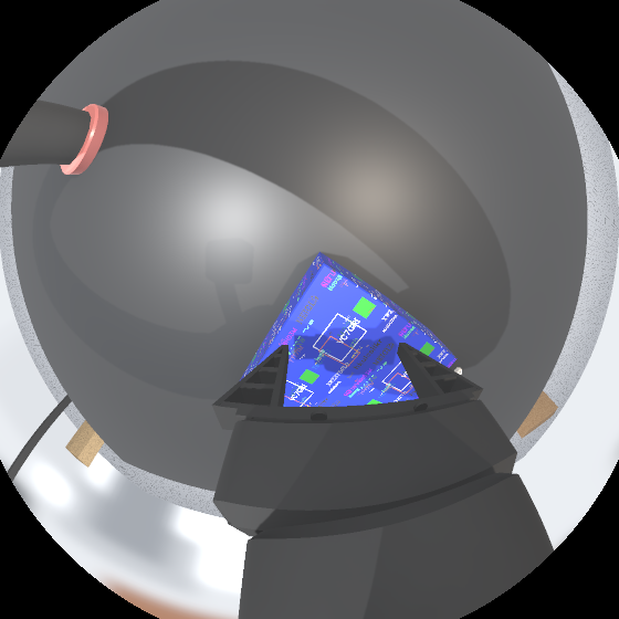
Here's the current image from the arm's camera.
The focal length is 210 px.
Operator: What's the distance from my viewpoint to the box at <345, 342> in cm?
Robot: 12.7 centimeters
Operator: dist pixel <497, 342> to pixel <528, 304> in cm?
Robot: 7.0 centimeters
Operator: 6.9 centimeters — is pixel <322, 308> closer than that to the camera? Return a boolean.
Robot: False
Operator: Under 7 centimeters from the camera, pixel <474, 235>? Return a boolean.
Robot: False
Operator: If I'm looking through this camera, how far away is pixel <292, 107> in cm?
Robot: 11.1 centimeters
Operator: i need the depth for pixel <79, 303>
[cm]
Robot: 17.1 centimeters
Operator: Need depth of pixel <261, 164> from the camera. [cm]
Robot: 13.0 centimeters
